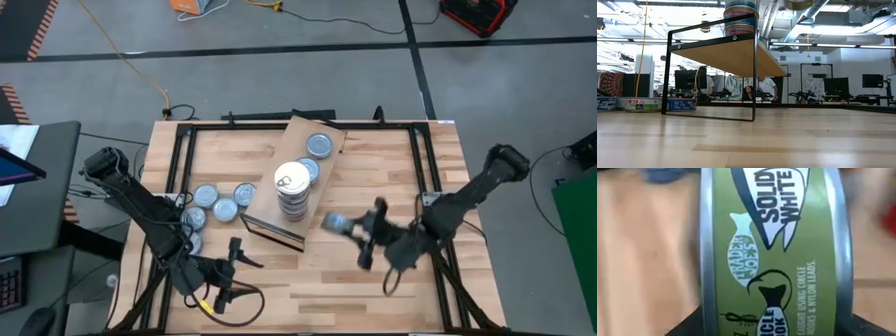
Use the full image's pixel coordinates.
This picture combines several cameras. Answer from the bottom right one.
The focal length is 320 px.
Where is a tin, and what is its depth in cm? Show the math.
Pixel: (770, 264)
Endpoints: (702, 265), (835, 261)
Span in the image = √((835 − 702)² + (265 − 261)²) = 133 px
Actual span ≈ 3.2 cm
Distance = focal length × actual span / span in the image = 320 × 3.2 / 133 = 7.7 cm
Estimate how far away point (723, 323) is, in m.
0.079
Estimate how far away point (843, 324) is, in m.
0.079
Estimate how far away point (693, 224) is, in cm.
49.7
